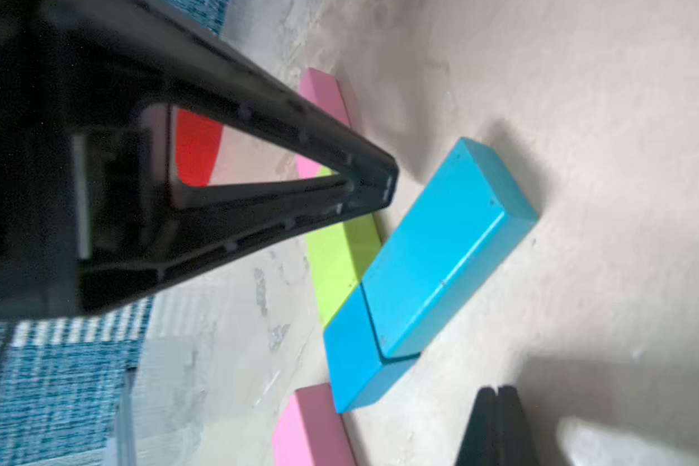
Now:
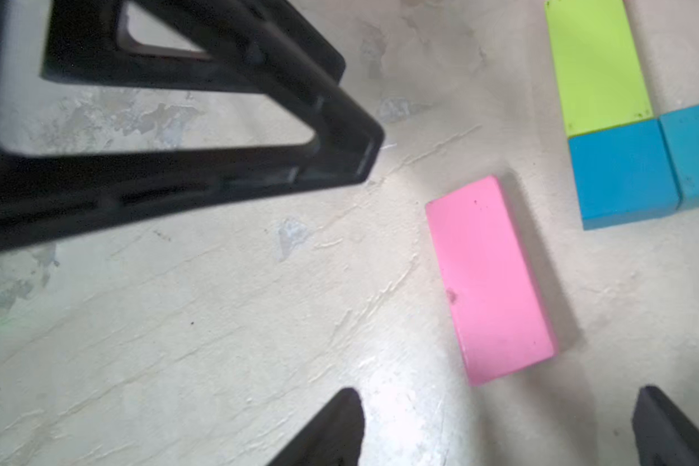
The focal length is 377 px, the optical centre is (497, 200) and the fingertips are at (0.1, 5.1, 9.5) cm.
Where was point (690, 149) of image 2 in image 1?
[380, 303]
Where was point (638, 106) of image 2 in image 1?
[349, 276]
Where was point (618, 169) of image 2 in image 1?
[347, 349]
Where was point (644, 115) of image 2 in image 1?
[353, 284]
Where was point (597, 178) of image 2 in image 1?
[338, 366]
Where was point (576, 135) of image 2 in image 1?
[326, 326]
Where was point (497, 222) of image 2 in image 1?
[301, 442]
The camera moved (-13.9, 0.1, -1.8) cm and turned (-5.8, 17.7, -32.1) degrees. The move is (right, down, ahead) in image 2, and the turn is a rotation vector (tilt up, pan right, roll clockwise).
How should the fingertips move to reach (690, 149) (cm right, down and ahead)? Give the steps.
Match in image 1: (380, 303)
Lens distortion: small
Without the rotation = (380, 303) rotated by (5.8, -17.7, 32.1) degrees = (207, 154)
Shift in x = 207 - 690 = -483 px
Pixels from centre = 207 - 497 = -290 px
Depth = (focal length * move right - pixels from centre * move ahead) / shift = (377 * (-13.9) - (-290) * (-1.8)) / (-483) = (-5240.3 - 522) / (-483) = -5762.3 / (-483) = 11.9 cm
Right of the camera = (x - centre x) * depth / focal length = (690 - 497) * 11.9 / 377 = 6.1 cm
Down from the camera = (y - centre y) * depth / focal length = (149 - 200) * 11.9 / 377 = -1.6 cm
From the fingertips = (right, down, depth) - fingertips = (6.1, -1.6, 11.9) - (0.1, 5.1, 9.5) = (6.0, -6.7, 2.4) cm
Between the fingers? no
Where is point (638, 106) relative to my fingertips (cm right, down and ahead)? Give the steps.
Match in image 1: (349, 276)
Lens distortion: small
Without the rotation = (349, 276) rotated by (5.8, -17.7, 32.1) degrees = (186, 106)
Shift in x = 186 - 638 = -452 px
Pixels from centre = 186 - 497 = -311 px
Depth = (focal length * move right - pixels from centre * move ahead) / shift = (377 * (-13.9) - (-311) * (-1.8)) / (-452) = (-5240.3 - 559.8) / (-452) = -5800.1 / (-452) = 12.8 cm
Right of the camera ~ 4.8 cm
Down from the camera ~ -3.0 cm
From the fingertips = (right, down, depth) - fingertips = (4.8, -3.0, 12.8) - (0.1, 5.1, 9.5) = (4.7, -8.1, 3.3) cm
Between the fingers? no
